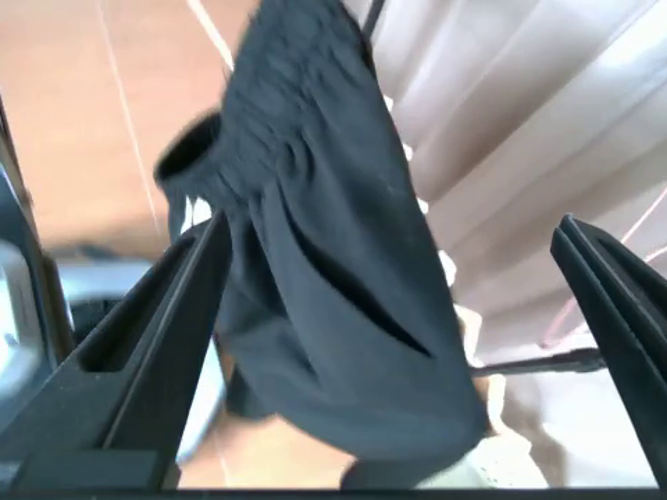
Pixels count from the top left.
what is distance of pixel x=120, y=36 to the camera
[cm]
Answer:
roughly 148.2 cm
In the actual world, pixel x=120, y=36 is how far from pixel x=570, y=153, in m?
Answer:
roughly 1.416 m
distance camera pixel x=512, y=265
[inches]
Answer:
roughly 47.0 in
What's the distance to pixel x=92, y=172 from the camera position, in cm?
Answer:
roughly 133.9 cm
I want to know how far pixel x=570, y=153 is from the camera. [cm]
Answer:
roughly 87.5 cm
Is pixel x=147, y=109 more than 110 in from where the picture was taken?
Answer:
no
